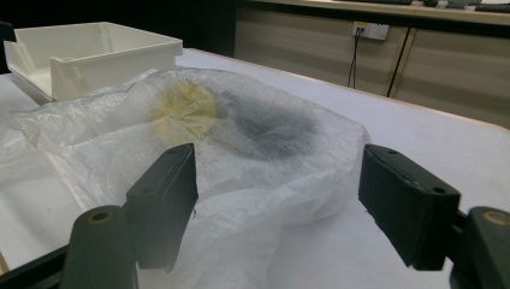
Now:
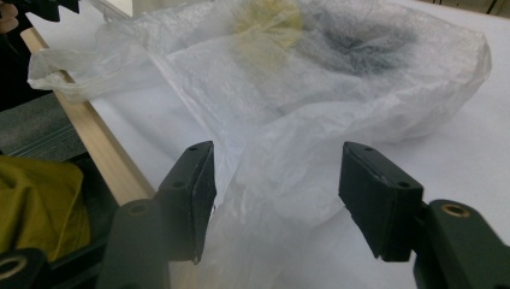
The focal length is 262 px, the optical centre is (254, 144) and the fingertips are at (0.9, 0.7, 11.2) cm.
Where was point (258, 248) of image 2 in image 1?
out of view
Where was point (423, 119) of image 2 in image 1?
[327, 202]
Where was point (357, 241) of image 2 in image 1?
out of view
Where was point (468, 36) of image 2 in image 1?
[350, 127]
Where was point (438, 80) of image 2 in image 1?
[329, 167]
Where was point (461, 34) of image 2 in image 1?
[345, 125]
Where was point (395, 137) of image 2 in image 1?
[305, 219]
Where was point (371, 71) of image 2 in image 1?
[276, 158]
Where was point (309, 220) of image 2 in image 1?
out of view
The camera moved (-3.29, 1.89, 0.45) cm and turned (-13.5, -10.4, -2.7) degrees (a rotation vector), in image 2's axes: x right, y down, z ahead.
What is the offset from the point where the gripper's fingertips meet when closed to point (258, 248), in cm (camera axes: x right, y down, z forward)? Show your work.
Same point in image 1: out of view, so can't triangulate
Estimated depth ≈ 14.5 cm
Right of the camera = (x − centre x) × depth ÷ focal length = (258 − 254) × 14.5 ÷ 262 = 0.2 cm
Down from the camera = (y − centre y) × depth ÷ focal length = (248 − 144) × 14.5 ÷ 262 = 5.8 cm
From the fingertips = (right, down, depth) − fingertips = (0.2, 5.8, 14.5) − (0.9, 0.7, 11.2) = (-0.7, 5.1, 3.3) cm
Would the fingertips close on that exact spot? no
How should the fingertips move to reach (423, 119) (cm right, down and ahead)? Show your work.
Same point in image 1: (327, 202)
Lens distortion: small
With the camera's turn undone = (327, 202) rotated by (13.5, 10.4, 2.7) degrees = (377, 146)
Disparity in x = 377 − 423 = -46 px
Pixels from centre = 377 − 254 = 123 px
Depth = (focal length × move right − pixels from centre × move ahead) ÷ disparity = (262 × (-3.29) − 123 × 0.45) ÷ (-46) = (-861.98 − 55.35) ÷ (-46) = -917.33 ÷ (-46) = 19.9 cm
Right of the camera ≈ 13.0 cm
Down from the camera ≈ -1.9 cm
From the fingertips = (right, down, depth) − fingertips = (13.0, -1.9, 19.9) − (0.9, 0.7, 11.2) = (12.1, -2.6, 8.7) cm
Would the fingertips close on that exact spot? no
